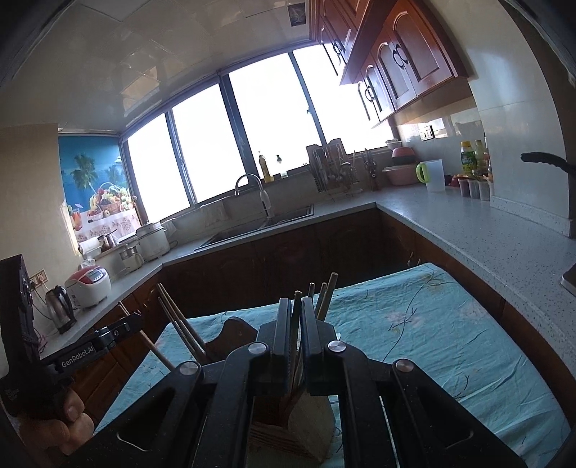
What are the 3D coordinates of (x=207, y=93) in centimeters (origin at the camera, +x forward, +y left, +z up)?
(161.7, 80.2, 145.1)

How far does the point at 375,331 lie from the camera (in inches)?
14.02

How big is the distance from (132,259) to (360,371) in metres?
1.901

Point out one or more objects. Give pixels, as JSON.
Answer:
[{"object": "dark chopstick", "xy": [297, 301]}, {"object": "counter", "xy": [486, 238]}]

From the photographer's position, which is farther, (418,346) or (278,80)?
(278,80)

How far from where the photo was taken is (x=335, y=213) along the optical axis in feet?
3.760

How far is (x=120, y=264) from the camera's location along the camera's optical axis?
1.439 metres

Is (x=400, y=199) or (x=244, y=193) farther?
(x=244, y=193)

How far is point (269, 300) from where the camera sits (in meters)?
1.352

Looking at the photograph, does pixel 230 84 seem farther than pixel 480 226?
Yes

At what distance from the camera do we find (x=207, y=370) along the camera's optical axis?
2.69 inches

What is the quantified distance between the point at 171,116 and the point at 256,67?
95.1 centimetres

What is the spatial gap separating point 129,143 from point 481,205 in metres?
2.965

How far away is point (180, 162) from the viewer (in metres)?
1.827

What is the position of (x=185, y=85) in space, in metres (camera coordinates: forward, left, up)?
(1.520, 1.025, 1.556)

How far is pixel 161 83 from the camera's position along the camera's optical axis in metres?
1.304

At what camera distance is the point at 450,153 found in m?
0.954

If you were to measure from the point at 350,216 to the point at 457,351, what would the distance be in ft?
3.152
